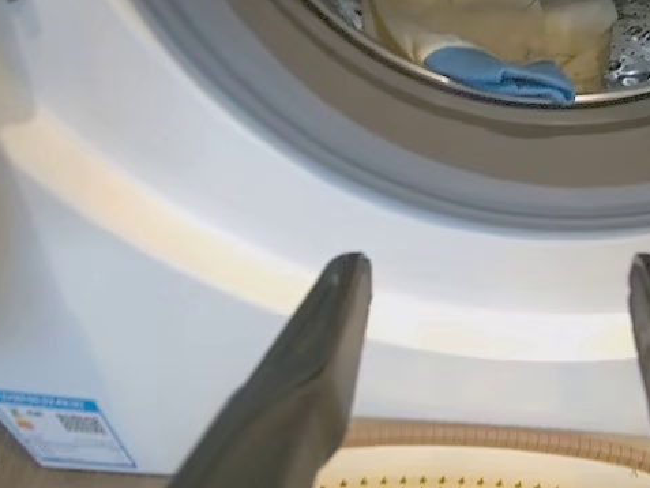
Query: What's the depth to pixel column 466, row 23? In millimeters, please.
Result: I'd say 399 mm.
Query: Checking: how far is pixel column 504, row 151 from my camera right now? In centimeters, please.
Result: About 29.7 cm from the camera.
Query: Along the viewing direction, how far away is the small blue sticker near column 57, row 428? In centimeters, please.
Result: The depth is 48.7 cm.
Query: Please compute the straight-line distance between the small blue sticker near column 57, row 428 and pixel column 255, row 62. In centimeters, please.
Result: About 32.3 cm, straight-line.
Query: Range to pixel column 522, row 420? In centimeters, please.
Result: Looks like 40.2 cm.
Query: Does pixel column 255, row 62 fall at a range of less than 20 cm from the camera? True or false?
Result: False.
